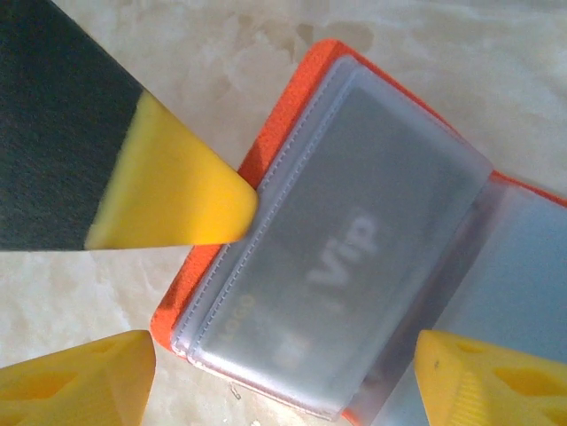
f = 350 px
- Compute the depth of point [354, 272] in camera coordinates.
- About 10.0 centimetres from the camera.
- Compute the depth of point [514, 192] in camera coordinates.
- About 11.4 centimetres from the camera.
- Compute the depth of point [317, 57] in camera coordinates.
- About 9.6 centimetres from the camera.
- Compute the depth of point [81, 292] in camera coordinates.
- About 18.5 centimetres from the camera.
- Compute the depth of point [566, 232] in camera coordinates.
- About 10.7 centimetres from the camera.
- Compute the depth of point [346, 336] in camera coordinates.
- About 10.3 centimetres from the camera.
